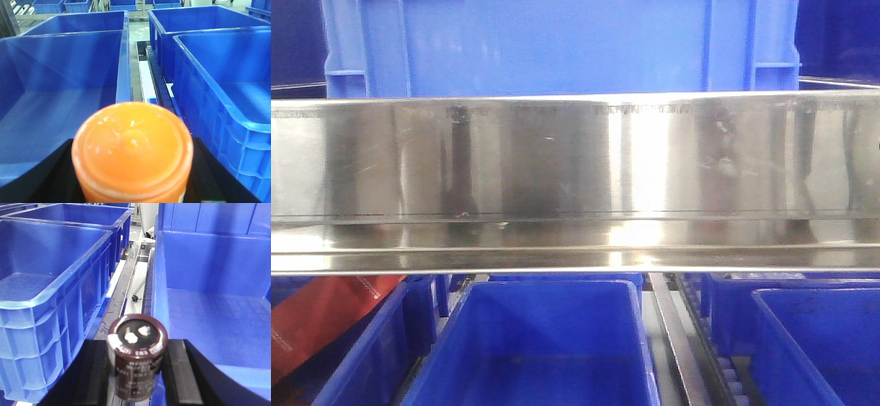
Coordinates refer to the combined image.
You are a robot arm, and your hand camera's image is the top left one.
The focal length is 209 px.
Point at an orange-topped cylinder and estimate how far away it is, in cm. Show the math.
Location: (132, 144)
Edges: (72, 152), (193, 152)
Apparent size = 193 - 72 = 121 px
True size ~ 4.7 cm
Depth = focal length * true size / apparent size = 209 * 4.7 / 121 = 8.1 cm
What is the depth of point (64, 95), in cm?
60.3
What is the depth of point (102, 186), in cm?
7.1
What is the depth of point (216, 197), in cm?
6.7
